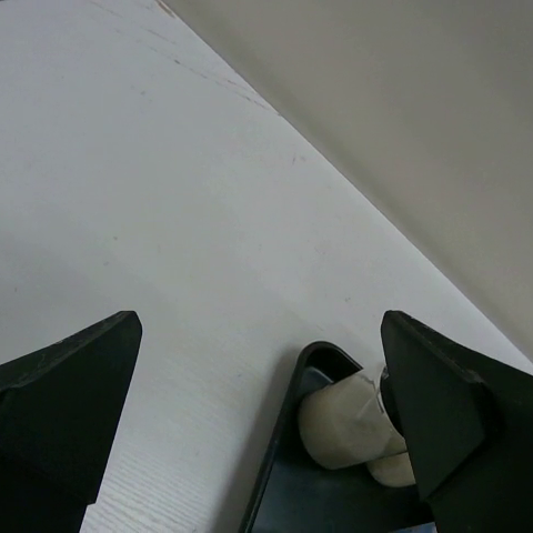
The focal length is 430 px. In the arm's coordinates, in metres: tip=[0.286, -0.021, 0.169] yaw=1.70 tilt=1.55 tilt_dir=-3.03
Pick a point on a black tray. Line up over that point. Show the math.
Black tray: pixel (299, 496)
Where the gripper would land: (88, 435)
Error right in the image ≈ 0.160 m
Error up in the image ≈ -0.014 m
Image right, in the arm's axes = (cos(yaw), sin(yaw)) = (cos(1.70), sin(1.70)) = (-0.129, 0.992)
Image up, in the arm's axes = (-sin(yaw), cos(yaw)) = (-0.992, -0.129)
Move = error right × image right + error up × image up = 0.160 × (-0.129, 0.992) + (-0.014) × (-0.992, -0.129) = (-0.007, 0.161) m
New position = tip + move = (0.286, -0.021) + (-0.007, 0.161) = (0.279, 0.140) m
Length of the move = √((-0.007)² + 0.161²) = 0.161 m
Lined up already (within 0.02 m)? 0.161 ≥ 0.02, so no
